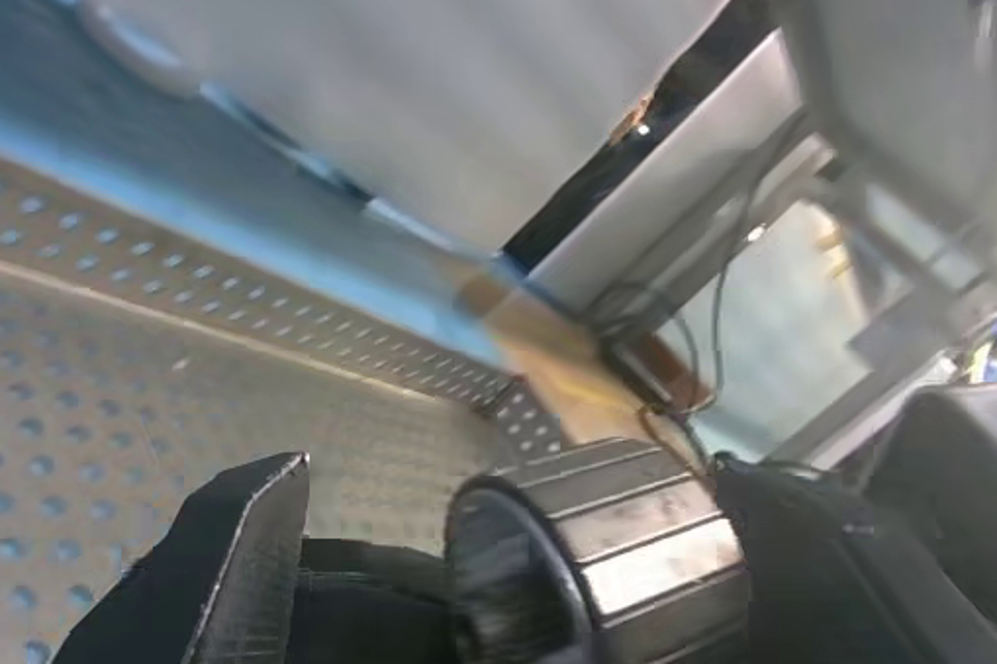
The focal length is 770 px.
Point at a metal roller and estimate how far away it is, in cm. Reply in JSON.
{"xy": [604, 580], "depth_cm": 8.5}
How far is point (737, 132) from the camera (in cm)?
96.7
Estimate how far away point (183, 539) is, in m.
0.078
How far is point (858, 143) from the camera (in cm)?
90.1
